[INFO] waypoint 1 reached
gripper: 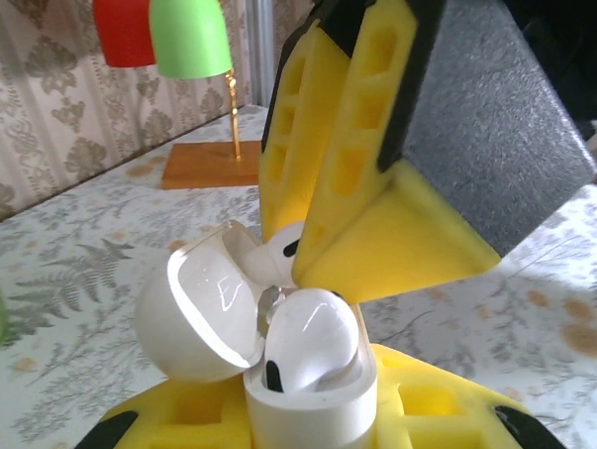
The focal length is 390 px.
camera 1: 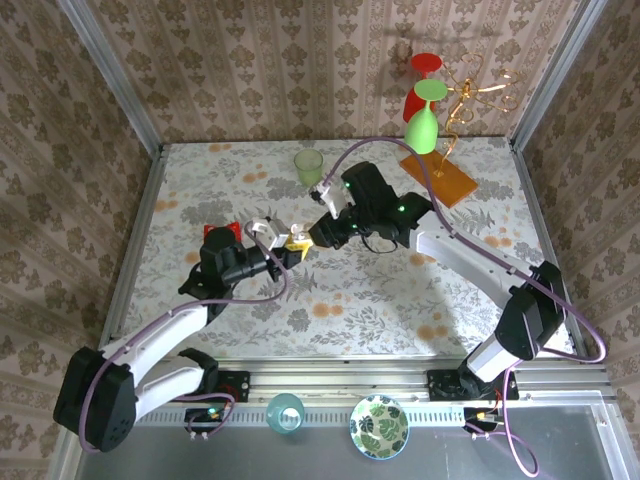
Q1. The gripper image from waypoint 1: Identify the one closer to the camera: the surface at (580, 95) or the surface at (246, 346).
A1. the surface at (246, 346)

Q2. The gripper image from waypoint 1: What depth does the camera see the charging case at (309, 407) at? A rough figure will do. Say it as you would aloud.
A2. two inches

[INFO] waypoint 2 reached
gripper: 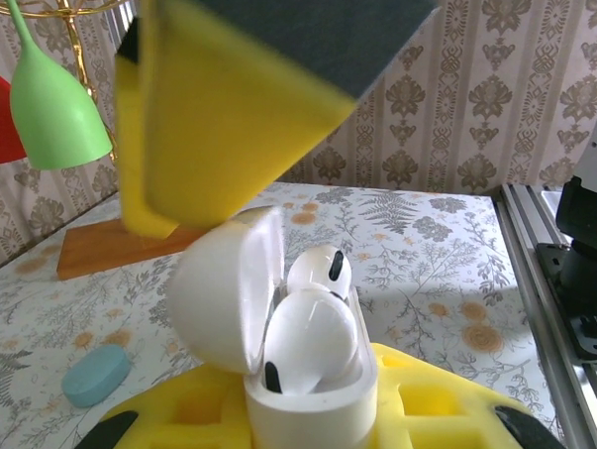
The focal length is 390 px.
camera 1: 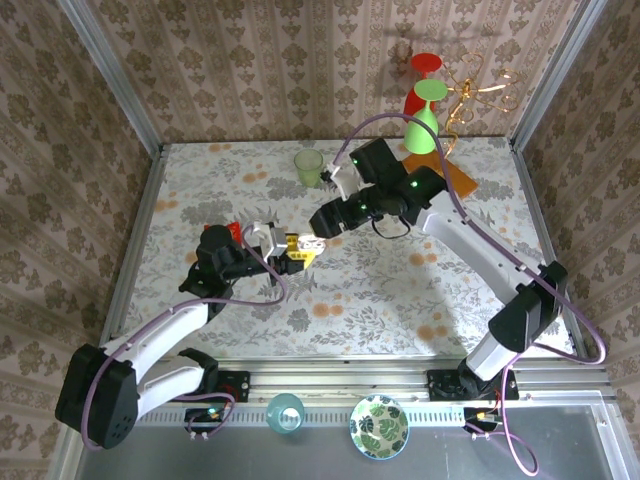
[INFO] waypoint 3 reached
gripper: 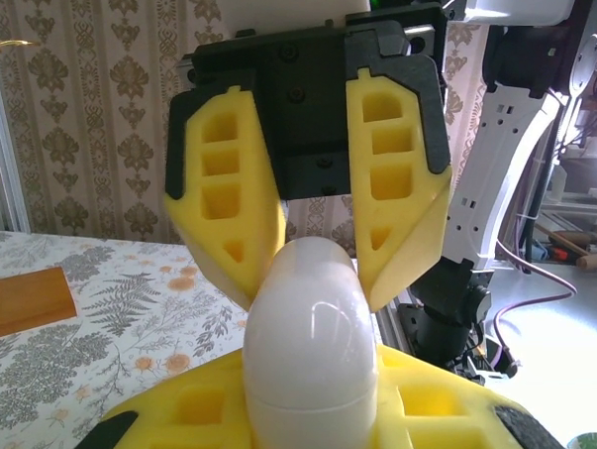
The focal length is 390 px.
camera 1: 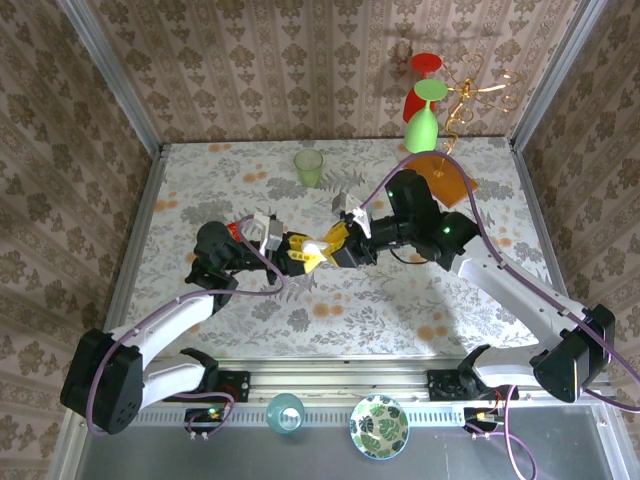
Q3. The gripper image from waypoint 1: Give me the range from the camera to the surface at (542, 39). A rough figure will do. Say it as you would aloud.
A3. three inches

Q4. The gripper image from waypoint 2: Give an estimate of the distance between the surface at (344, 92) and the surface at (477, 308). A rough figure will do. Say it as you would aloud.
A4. seventeen inches

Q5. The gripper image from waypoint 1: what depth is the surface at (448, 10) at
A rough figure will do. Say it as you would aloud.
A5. two inches

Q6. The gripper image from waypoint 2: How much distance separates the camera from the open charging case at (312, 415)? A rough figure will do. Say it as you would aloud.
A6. two inches

